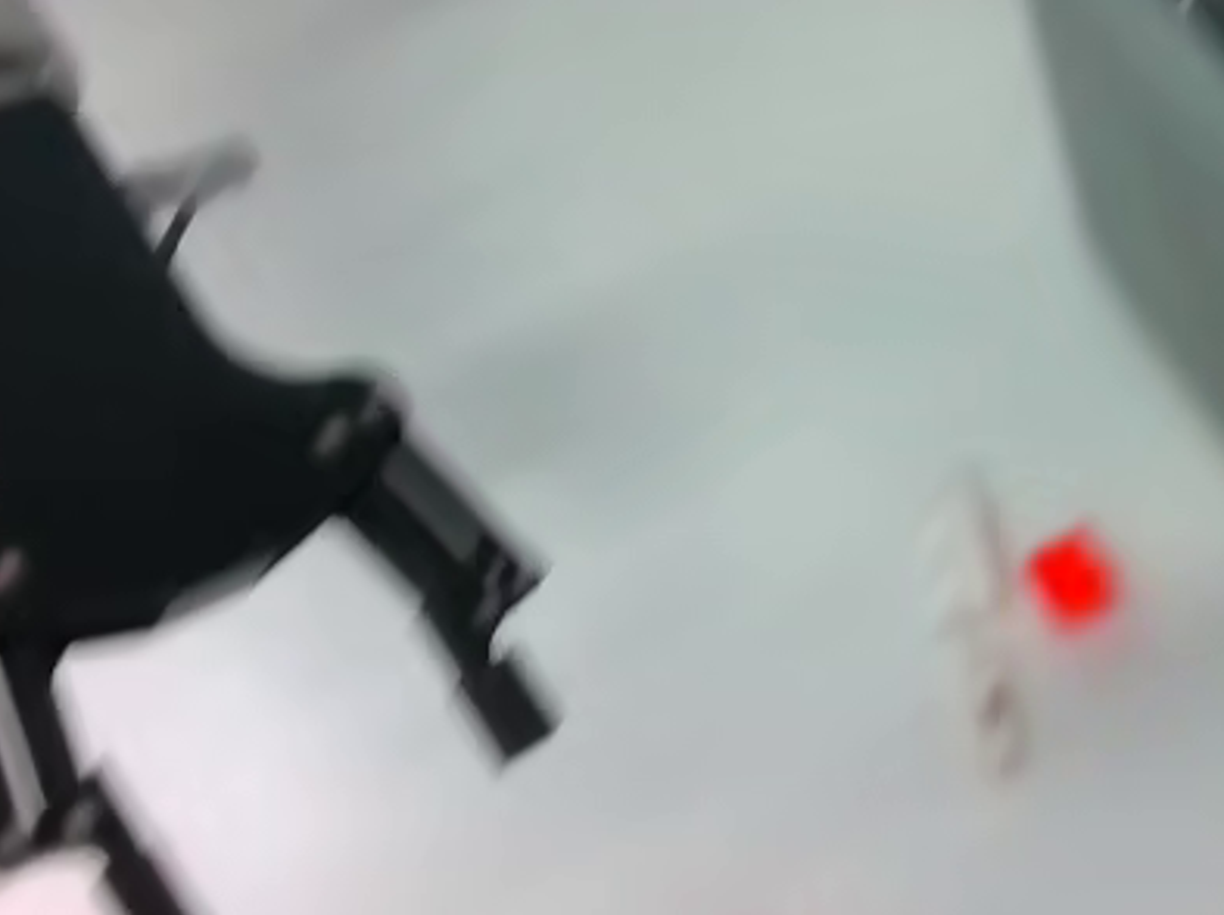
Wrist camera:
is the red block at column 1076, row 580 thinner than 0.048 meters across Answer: yes
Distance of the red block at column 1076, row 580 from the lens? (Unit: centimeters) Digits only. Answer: 42.5
